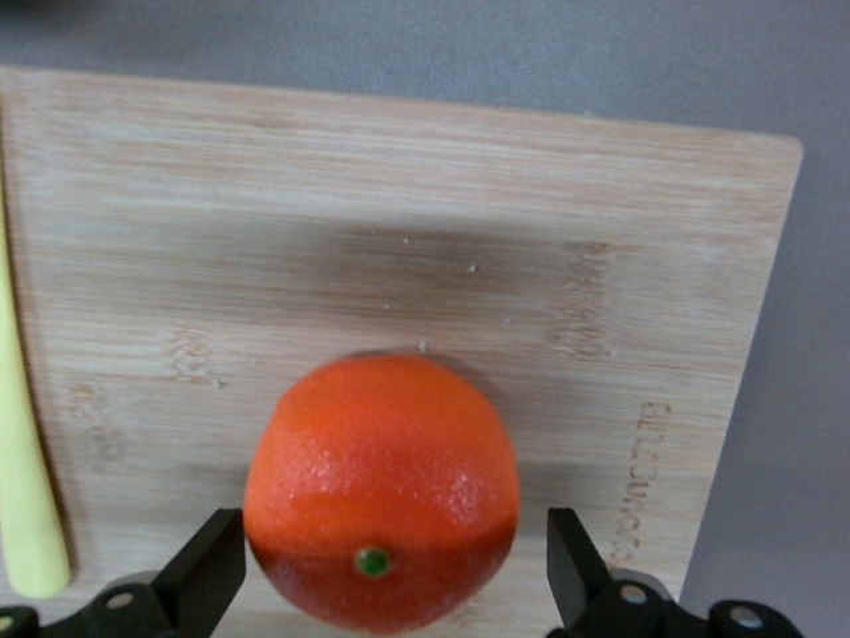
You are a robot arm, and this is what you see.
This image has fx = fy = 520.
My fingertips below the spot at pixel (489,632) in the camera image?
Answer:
No.
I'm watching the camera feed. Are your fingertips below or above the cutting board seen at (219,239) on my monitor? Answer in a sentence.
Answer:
In the picture, the fingertips are below the cutting board seen at (219,239).
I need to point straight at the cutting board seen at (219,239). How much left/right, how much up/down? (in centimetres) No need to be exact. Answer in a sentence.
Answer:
Jog 5 centimetres left and 9 centimetres up.
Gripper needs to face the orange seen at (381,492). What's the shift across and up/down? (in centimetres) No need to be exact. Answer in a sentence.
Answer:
I'd say 0 centimetres left and 3 centimetres up.
